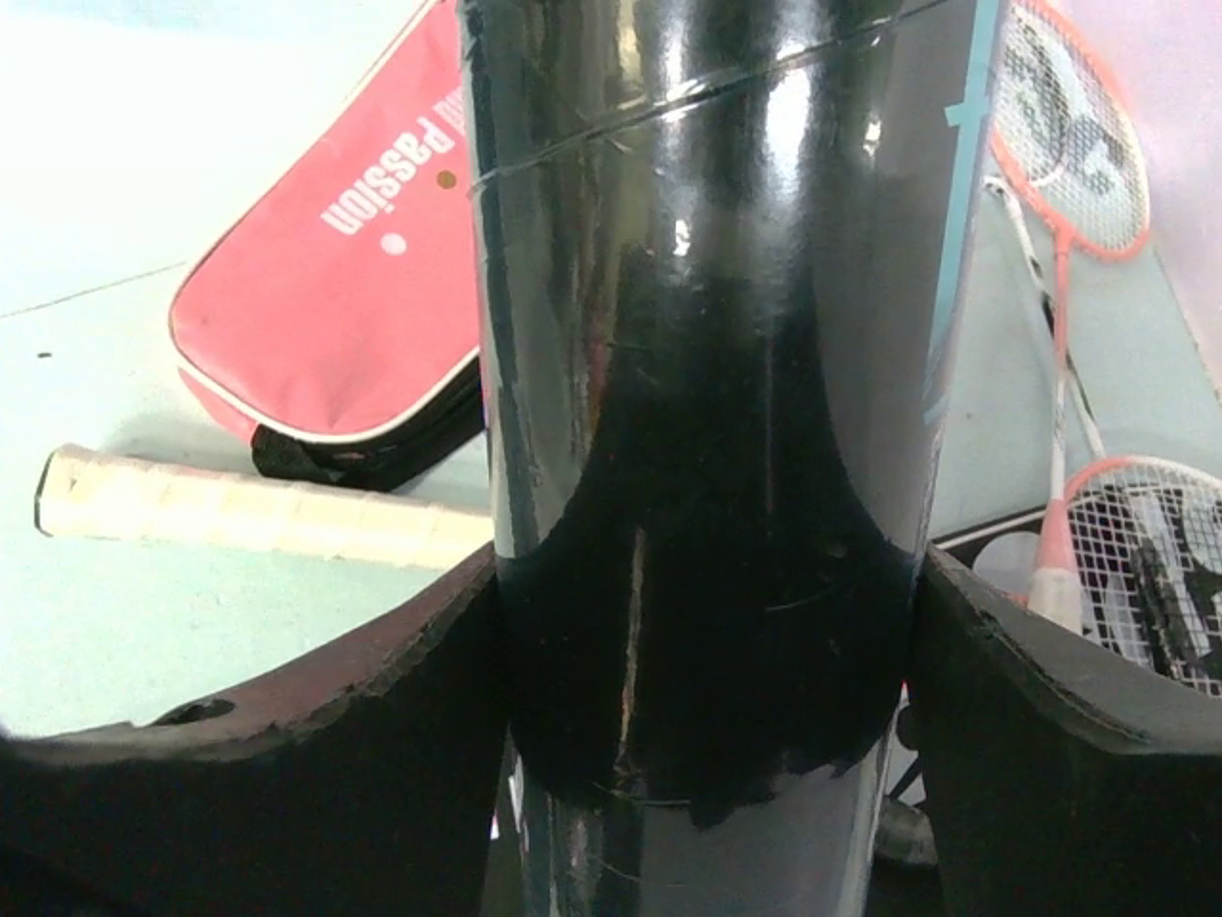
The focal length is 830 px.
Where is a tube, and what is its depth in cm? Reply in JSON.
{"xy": [726, 144], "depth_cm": 7.9}
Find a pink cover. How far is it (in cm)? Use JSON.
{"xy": [327, 319], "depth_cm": 32.2}
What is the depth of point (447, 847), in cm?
11.0
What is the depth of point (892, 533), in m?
0.106
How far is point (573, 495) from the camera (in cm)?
9.7
